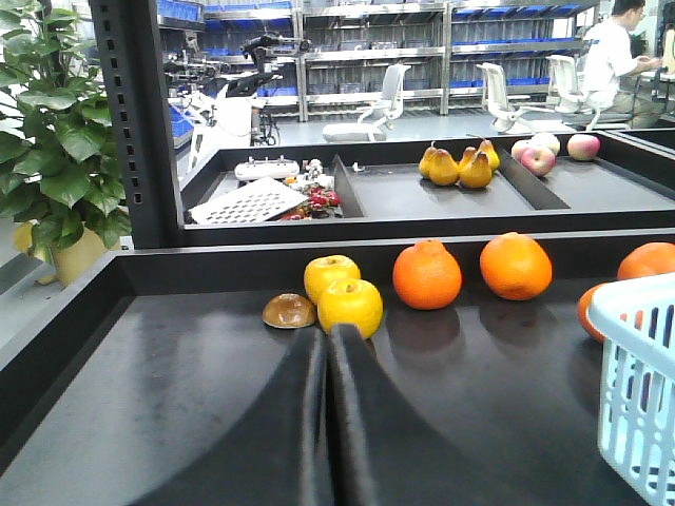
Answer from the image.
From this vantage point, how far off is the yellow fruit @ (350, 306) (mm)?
630 millimetres.
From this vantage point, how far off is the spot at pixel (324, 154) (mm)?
1526 millimetres.
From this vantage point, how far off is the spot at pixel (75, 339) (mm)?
643 millimetres.
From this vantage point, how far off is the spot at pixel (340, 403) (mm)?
88 millimetres.
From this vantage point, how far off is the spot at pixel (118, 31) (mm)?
707 millimetres.
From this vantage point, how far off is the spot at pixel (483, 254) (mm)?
753 millimetres.
